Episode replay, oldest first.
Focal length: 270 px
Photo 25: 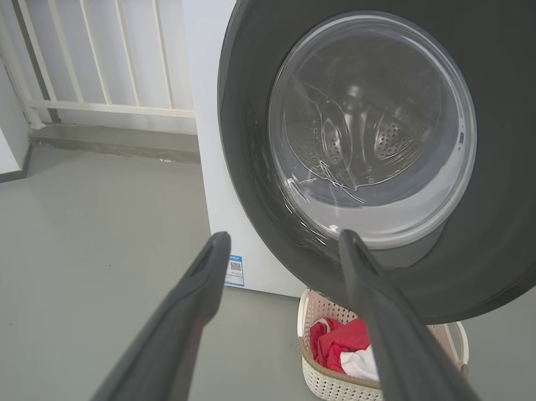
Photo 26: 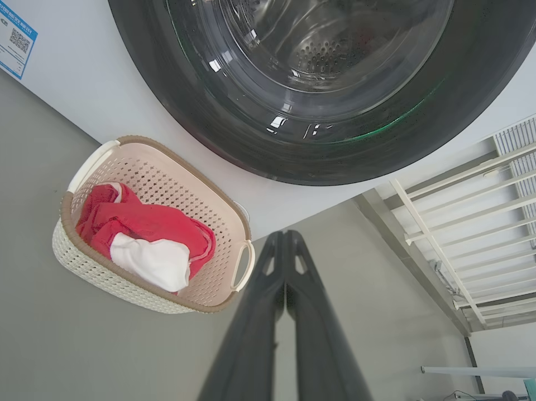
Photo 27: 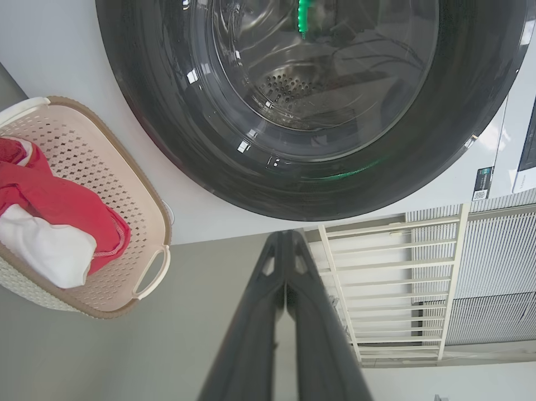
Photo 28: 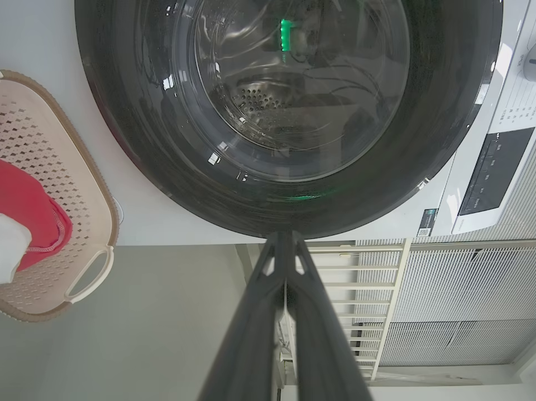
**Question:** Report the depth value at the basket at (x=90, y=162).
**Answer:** about 42.3 centimeters

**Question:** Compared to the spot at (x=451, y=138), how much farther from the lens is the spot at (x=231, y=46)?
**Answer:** about 5.5 centimeters

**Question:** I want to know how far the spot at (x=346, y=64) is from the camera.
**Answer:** about 35.4 centimeters

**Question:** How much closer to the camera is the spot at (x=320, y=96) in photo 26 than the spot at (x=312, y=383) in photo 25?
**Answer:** 6.3 centimeters

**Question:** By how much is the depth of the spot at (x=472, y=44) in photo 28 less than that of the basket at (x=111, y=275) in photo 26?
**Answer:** 10.0 centimeters

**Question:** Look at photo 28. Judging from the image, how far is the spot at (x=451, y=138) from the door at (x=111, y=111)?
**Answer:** about 42.3 centimeters

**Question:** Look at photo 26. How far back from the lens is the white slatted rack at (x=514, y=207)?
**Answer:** about 141.0 centimeters

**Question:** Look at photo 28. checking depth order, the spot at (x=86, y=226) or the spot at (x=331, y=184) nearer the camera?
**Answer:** the spot at (x=331, y=184)

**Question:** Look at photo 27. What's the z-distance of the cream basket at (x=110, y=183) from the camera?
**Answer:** about 47.8 centimeters

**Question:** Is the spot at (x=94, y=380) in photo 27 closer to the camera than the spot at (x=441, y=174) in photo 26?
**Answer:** yes

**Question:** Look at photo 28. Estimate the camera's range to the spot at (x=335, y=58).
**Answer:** about 35.5 centimeters

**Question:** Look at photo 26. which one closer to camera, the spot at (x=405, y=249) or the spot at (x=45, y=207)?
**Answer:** the spot at (x=45, y=207)

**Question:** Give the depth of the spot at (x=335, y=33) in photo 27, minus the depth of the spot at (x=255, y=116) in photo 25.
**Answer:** -10.6 centimeters

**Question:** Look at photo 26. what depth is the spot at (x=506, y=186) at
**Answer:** about 136.2 centimeters

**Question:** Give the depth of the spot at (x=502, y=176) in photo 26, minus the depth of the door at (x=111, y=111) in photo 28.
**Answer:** 98.9 centimeters

